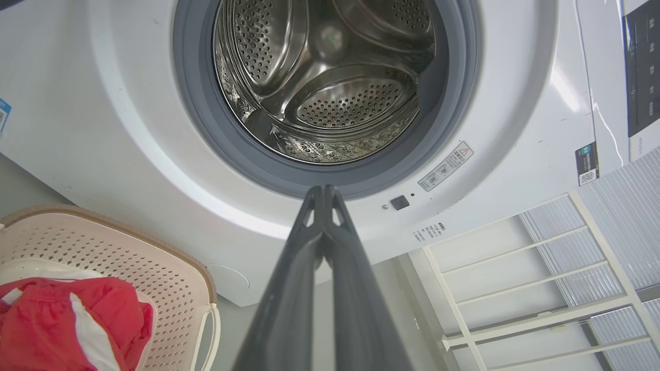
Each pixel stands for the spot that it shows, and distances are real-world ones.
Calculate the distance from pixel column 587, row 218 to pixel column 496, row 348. Around 134.6 cm
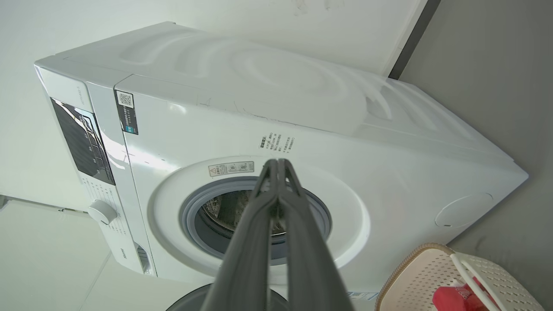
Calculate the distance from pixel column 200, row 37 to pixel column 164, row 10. Around 30.3 cm
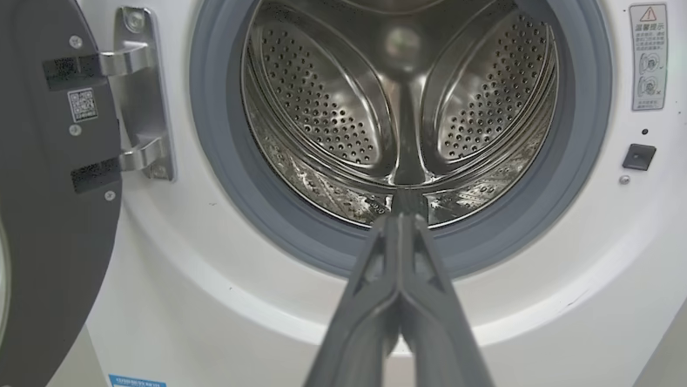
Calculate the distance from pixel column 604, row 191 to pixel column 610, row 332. Around 15.8 cm
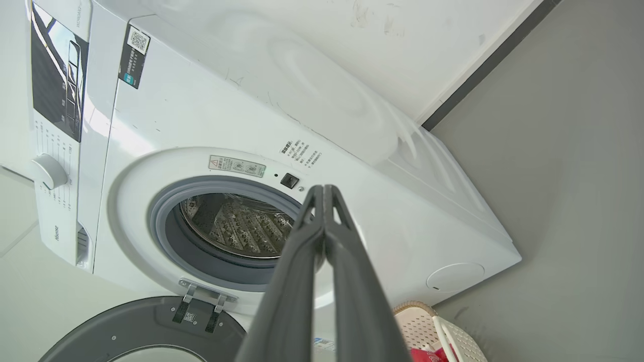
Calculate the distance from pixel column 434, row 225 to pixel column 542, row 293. Around 25.4 cm
